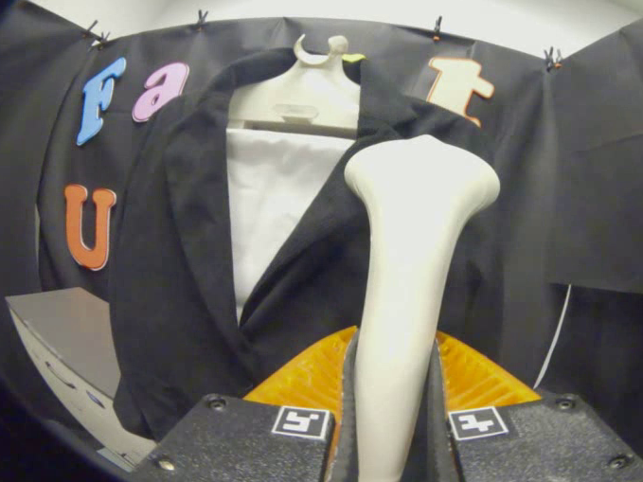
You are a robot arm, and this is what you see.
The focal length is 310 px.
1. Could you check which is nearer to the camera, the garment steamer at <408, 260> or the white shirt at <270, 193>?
the garment steamer
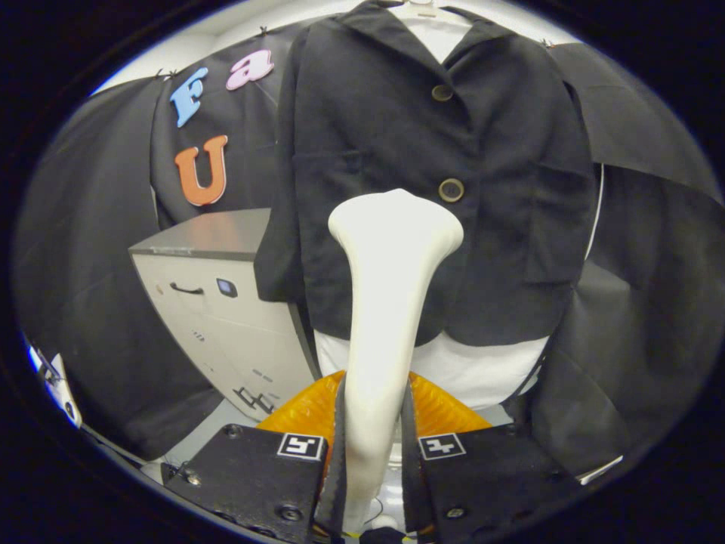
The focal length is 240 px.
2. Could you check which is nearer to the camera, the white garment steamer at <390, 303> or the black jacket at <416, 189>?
the white garment steamer
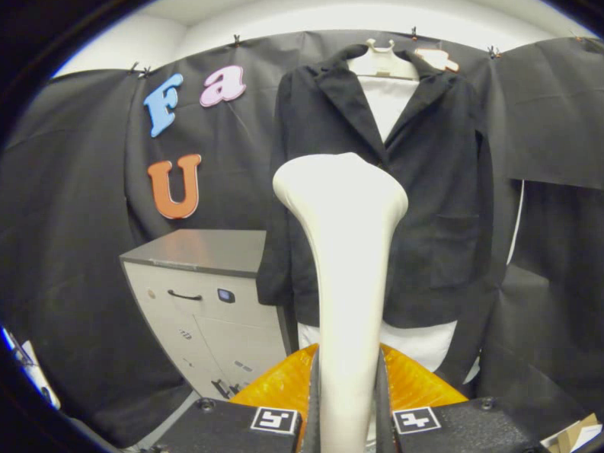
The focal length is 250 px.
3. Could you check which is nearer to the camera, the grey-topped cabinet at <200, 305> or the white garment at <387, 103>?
the white garment
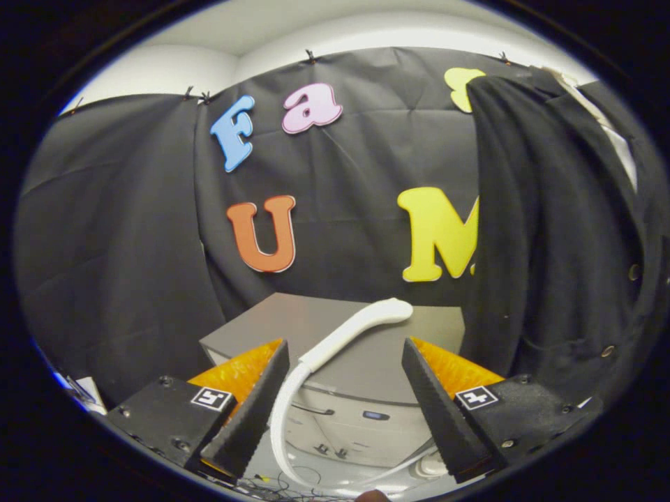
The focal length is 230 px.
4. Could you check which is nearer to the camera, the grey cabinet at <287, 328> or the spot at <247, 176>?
the grey cabinet at <287, 328>
